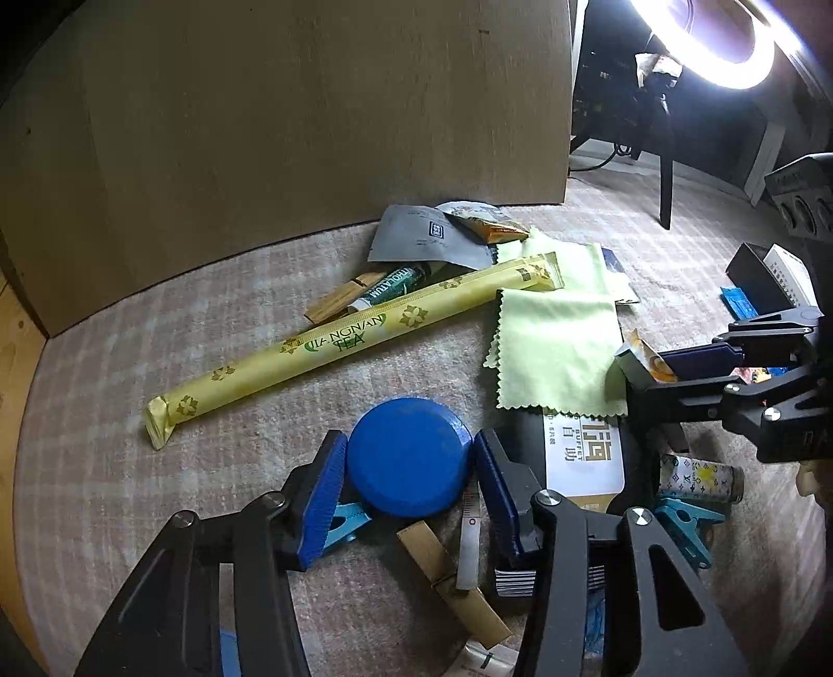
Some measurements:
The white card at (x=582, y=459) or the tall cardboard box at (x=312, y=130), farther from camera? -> The tall cardboard box is deeper.
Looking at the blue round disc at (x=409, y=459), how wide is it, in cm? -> The blue round disc at (x=409, y=459): about 4.4 centimetres.
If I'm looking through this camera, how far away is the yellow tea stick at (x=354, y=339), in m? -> 0.147 metres.
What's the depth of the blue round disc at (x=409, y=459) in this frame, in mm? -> The depth is 110 millimetres.
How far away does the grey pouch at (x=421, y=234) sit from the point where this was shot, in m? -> Its depth is about 0.180 metres.
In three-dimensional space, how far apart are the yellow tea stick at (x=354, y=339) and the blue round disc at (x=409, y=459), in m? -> Around 0.063 metres, point to point.
